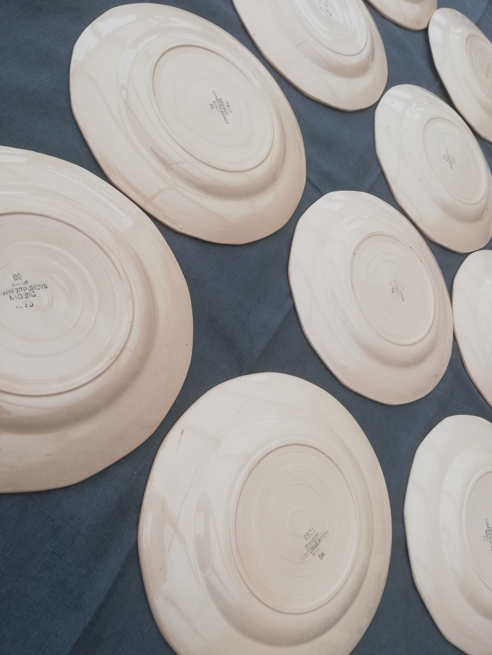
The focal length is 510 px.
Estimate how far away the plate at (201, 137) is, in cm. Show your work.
Endpoints: (187, 12), (187, 234)
Actual size ≈ 20.7 cm
Size in the image = 234 − 12 = 222 px
Distance = focal length × actual size / size in the image = 510 × 20.7 / 222 = 47.6 cm
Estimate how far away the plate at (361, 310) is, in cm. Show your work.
Endpoints: (370, 194), (370, 398)
Actual size ≈ 21.8 cm
Size in the image = 398 − 194 = 204 px
Distance = focal length × actual size / size in the image = 510 × 21.8 / 204 = 54.5 cm
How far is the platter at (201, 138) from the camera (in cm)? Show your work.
Endpoints: (189, 12), (189, 235)
Actual size ≈ 20.8 cm
Size in the image = 235 − 12 = 223 px
Distance = focal length × actual size / size in the image = 510 × 20.8 / 223 = 47.6 cm
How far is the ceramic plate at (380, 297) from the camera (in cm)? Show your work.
Endpoints: (372, 194), (372, 399)
Actual size ≈ 22.0 cm
Size in the image = 399 − 194 = 205 px
Distance = focal length × actual size / size in the image = 510 × 22.0 / 205 = 54.7 cm
